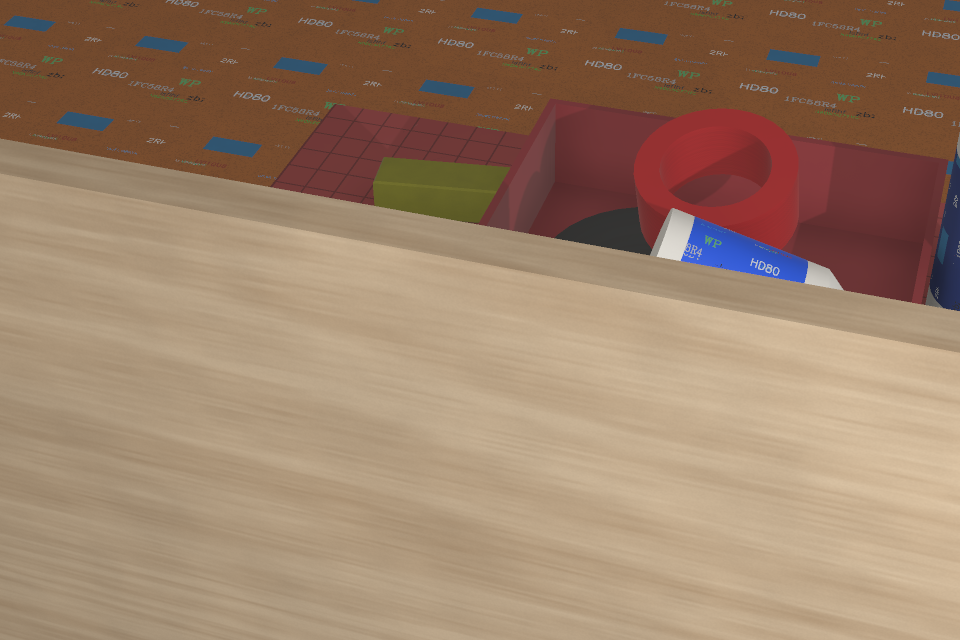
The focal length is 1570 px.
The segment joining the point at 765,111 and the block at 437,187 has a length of 201.1 centimeters.
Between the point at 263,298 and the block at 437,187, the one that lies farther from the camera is the block at 437,187.
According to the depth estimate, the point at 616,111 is 119.6 centimeters from the camera.
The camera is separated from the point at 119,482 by 63.9 centimeters.
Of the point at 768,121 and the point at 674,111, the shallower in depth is the point at 768,121.
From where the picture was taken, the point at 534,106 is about 313.0 centimeters away.
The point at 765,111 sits 309.6 centimeters from the camera.
